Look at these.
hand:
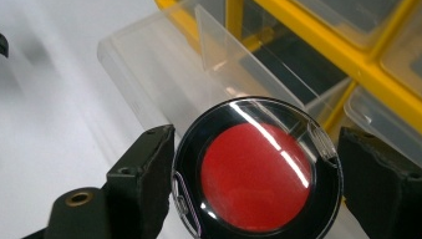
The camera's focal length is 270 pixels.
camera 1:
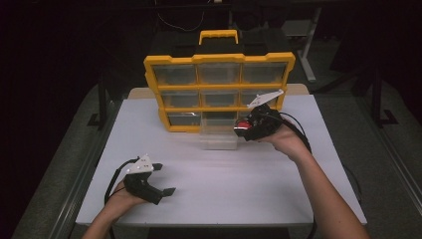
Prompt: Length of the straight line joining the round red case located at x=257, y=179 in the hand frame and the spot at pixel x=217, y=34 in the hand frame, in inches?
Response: 6.0 in

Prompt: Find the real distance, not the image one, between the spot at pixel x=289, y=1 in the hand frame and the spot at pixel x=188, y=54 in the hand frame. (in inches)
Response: 6.1 in

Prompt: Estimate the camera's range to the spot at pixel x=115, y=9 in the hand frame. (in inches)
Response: 13.7 in

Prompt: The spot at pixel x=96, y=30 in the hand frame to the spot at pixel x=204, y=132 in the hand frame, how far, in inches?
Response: 11.8 in

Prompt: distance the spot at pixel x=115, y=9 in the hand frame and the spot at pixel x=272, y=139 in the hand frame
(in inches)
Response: 13.1 in

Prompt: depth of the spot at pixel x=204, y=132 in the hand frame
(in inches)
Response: 3.4 in

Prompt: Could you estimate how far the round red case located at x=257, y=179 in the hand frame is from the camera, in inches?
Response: 3.1 in

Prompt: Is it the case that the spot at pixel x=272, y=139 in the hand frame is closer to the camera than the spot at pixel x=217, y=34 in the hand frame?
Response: yes

